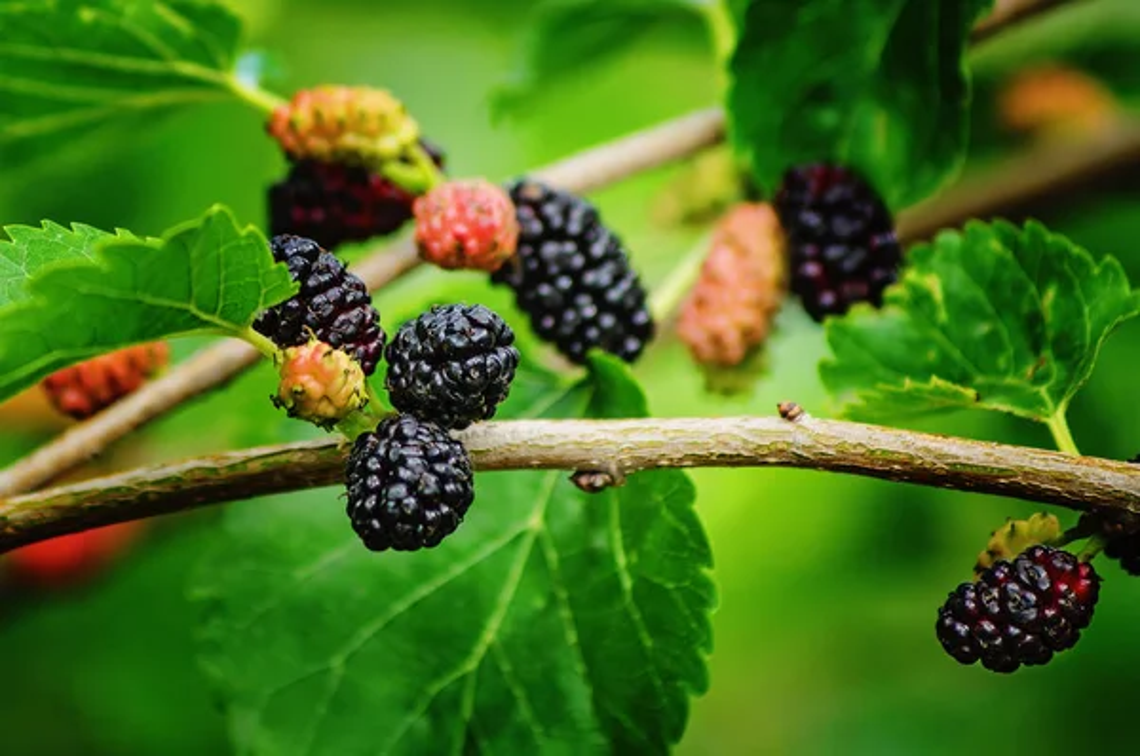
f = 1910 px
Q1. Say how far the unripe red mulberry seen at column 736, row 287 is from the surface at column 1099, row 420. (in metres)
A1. 0.084 meters

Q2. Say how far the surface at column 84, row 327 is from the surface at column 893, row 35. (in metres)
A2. 0.111 meters

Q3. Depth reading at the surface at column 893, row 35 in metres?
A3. 0.232 meters

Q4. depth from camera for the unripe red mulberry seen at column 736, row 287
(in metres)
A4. 0.236 meters

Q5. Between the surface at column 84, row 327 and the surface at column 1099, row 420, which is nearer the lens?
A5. the surface at column 84, row 327

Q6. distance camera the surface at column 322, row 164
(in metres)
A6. 0.225 meters

